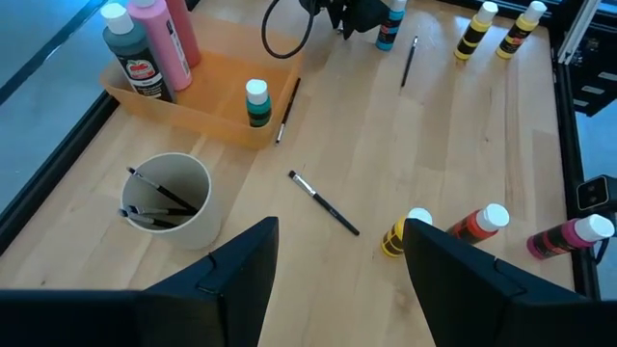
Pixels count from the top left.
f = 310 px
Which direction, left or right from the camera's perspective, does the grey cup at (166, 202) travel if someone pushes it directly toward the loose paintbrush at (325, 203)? right
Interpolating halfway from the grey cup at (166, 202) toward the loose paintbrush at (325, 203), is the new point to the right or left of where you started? right
